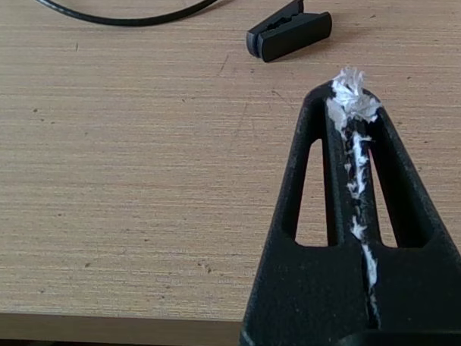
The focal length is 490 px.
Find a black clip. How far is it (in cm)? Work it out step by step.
Location: (287, 29)
Edges: (245, 46), (326, 12)
Apparent span = √((326 - 245)² + (46 - 12)²) = 88 px
Physical span ≈ 6.4 cm
Distance from the camera = focal length × physical span / apparent span = 490 × 6.4 / 88 = 35.6 cm
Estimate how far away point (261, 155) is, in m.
0.304
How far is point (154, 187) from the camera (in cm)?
29.1
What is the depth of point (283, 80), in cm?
34.8
